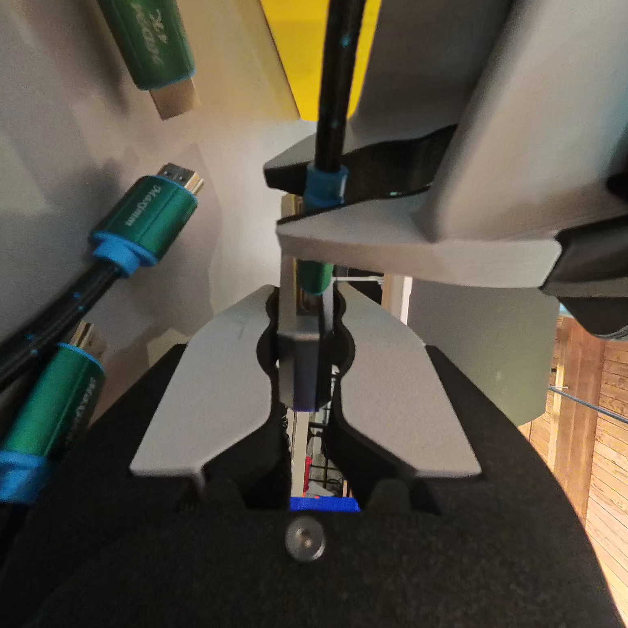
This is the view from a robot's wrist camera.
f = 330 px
> Which object has the greater depth, point (320, 294) or point (448, 420)?
point (320, 294)
> Could you estimate how far point (402, 345) is from the camera? Round it.
approx. 9 centimeters
> Which is farther out, point (624, 467) or point (176, 423)?
point (624, 467)
> which of point (580, 507) and point (63, 96) does the camera see from farther away
point (580, 507)
